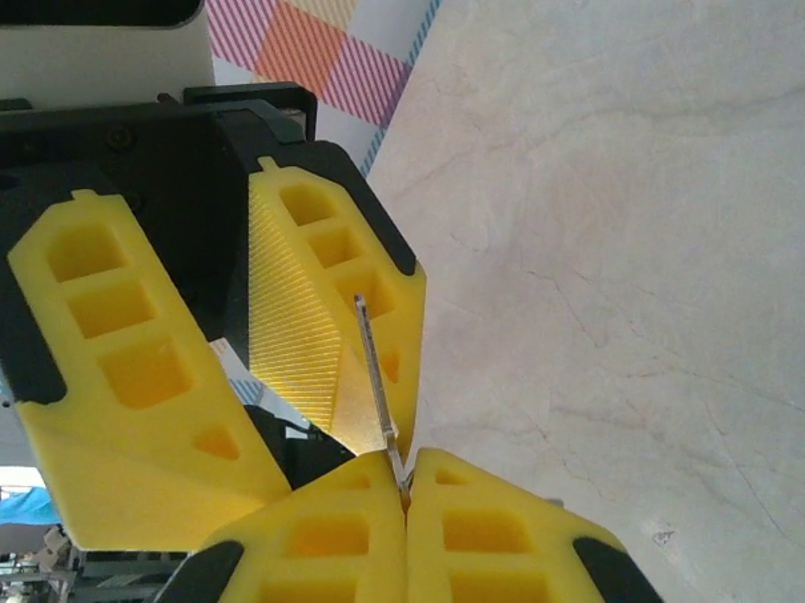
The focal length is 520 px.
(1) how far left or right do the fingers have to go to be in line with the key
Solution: 0.2 inches to the left
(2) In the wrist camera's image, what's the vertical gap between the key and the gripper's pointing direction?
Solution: 0.8 inches up
